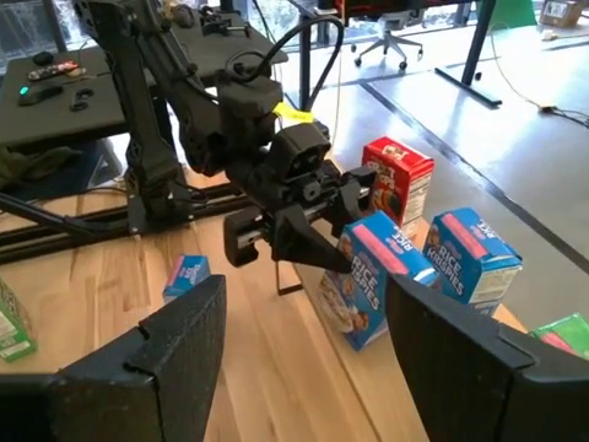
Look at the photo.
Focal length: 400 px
Horizontal side of the blue box at <476, 262> where the fingertips appear: left
With respect to the red box at <403, 166>, the fingertips show up on the left side of the frame.
